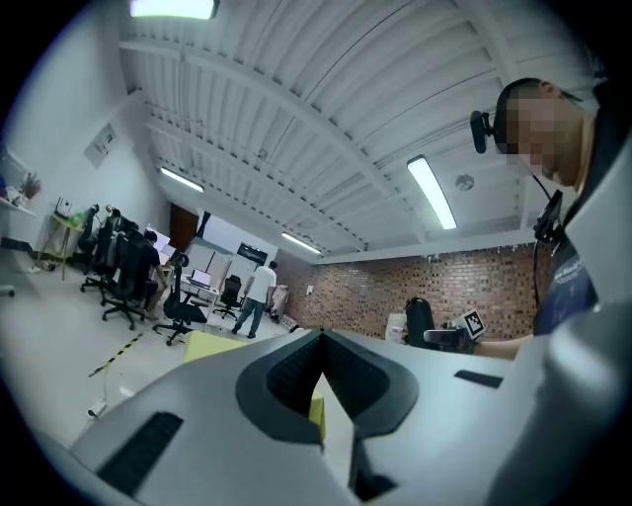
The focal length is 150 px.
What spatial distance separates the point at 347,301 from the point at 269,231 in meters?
3.087

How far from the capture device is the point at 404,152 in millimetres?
1402

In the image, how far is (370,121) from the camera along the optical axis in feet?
3.966

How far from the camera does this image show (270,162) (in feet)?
7.034

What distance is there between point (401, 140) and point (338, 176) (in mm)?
1004

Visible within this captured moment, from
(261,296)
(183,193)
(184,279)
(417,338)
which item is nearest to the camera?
(417,338)

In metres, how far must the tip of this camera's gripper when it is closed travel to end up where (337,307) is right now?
3.748

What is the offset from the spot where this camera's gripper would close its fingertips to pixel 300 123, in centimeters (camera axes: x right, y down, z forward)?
(-21.4, -159.9, 132.0)

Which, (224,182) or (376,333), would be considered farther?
(224,182)

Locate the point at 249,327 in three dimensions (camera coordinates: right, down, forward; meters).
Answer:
(-1.766, 1.904, 3.418)

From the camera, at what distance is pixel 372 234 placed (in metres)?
3.293

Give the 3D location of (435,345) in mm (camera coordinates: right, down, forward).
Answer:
(275, 215, 262)

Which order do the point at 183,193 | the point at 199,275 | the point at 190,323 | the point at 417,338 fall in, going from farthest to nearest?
the point at 183,193 > the point at 199,275 > the point at 190,323 > the point at 417,338

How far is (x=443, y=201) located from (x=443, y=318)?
1655mm

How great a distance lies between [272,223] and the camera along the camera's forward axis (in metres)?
4.120

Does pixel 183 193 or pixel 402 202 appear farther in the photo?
pixel 183 193

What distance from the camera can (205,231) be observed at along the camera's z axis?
6.453 metres

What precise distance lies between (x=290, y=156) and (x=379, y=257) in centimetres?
263.8

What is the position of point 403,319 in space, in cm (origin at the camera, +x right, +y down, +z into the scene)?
(135.0, 104.9, 207.1)

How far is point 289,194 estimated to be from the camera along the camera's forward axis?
2690mm

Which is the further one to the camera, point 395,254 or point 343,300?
point 343,300

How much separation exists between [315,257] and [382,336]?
3.533 metres

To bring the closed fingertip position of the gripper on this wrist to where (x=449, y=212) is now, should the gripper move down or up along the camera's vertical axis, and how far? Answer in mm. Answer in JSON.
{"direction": "up", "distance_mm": 536}

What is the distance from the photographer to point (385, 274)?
2907 millimetres

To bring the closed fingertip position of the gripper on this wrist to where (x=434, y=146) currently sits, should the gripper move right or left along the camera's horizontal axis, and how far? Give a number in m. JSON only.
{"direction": "right", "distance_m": 1.259}

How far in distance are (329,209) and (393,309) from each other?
226.1 cm

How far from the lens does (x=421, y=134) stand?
113.3 cm
